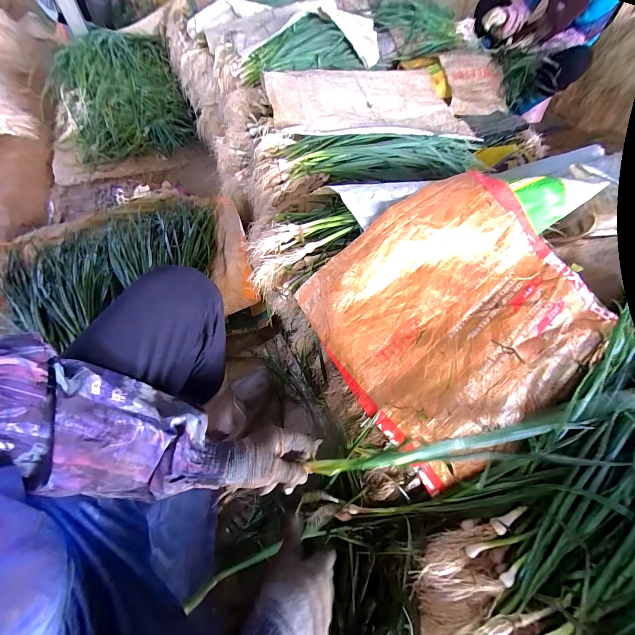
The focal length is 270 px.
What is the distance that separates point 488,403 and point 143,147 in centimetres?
179.4

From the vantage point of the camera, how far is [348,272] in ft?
1.632

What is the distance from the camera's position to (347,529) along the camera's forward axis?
0.441m

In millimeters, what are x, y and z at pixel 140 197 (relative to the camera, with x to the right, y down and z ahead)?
(-721, -488, 1113)

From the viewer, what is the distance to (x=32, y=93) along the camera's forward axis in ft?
5.193

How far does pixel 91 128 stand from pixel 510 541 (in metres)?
2.072

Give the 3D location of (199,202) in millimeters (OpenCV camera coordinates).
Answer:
(-468, -458, 1086)

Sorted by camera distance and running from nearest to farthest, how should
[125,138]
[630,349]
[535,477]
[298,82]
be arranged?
[535,477], [630,349], [298,82], [125,138]

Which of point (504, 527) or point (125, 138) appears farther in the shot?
point (125, 138)

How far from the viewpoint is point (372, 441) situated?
44.0 cm

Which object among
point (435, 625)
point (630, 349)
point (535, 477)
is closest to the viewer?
point (435, 625)

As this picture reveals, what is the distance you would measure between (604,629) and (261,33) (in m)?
1.640

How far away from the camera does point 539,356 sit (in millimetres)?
490

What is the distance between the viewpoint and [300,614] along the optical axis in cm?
27.5

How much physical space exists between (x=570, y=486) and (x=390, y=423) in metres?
0.272

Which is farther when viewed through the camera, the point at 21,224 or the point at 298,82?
the point at 21,224

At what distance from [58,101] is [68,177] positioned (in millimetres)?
446

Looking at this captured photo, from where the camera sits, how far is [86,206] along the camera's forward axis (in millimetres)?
1120

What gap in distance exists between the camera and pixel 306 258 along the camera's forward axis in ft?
1.853

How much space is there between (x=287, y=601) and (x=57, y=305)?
35.82 inches

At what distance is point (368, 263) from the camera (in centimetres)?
50.2

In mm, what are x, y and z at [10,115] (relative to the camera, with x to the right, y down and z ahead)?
(-1499, -988, 1336)

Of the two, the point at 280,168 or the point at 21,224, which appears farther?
the point at 21,224
